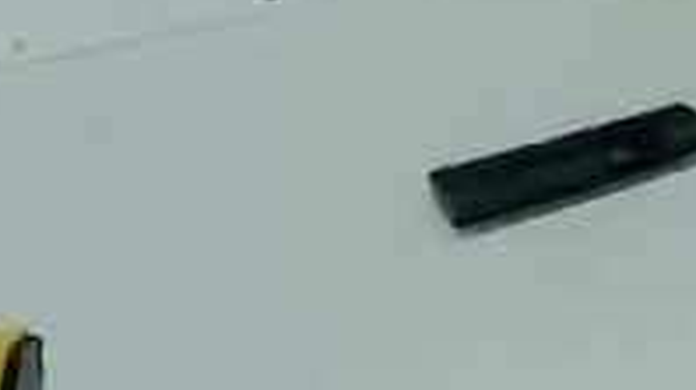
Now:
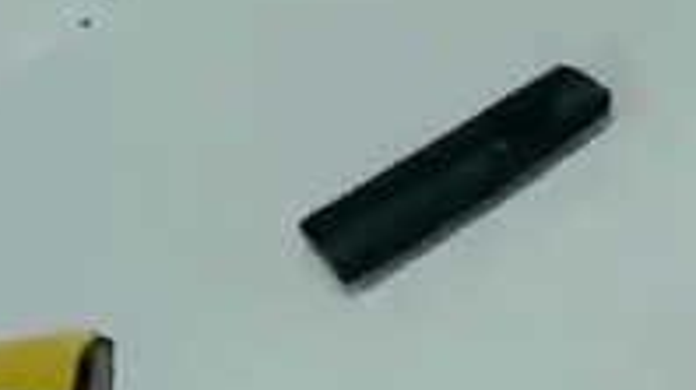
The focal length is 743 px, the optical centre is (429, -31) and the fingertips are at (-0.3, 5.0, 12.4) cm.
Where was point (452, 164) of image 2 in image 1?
[570, 157]
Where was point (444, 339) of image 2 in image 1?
[533, 289]
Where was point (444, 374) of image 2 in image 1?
[526, 316]
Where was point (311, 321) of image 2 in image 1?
[421, 257]
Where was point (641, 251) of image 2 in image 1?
out of view
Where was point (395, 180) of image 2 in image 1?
[518, 158]
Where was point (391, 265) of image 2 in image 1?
[500, 222]
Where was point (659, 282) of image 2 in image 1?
out of view
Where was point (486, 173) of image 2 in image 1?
[597, 170]
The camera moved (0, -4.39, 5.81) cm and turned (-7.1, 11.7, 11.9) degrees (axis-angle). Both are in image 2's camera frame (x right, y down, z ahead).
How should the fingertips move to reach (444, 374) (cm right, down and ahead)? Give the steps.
Same point in image 1: (526, 316)
Lens distortion: too large to triangulate
Depth ~ 23.8 cm
Right of the camera ~ 0.6 cm
Down from the camera ~ 14.5 cm
Offset = (right, down, depth) - fingertips = (0.6, 14.5, 23.8) - (-0.3, 5.0, 12.4) = (0.9, 9.5, 11.4) cm
Would the fingertips close on that exact spot? no
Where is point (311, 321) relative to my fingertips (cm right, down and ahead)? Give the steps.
Same point in image 1: (421, 257)
Lens distortion: too large to triangulate
Depth ~ 26.3 cm
Right of the camera ~ -4.6 cm
Down from the camera ~ 13.7 cm
Offset = (right, down, depth) - fingertips = (-4.6, 13.7, 26.3) - (-0.3, 5.0, 12.4) = (-4.3, 8.7, 13.9) cm
Would the fingertips close on that exact spot? no
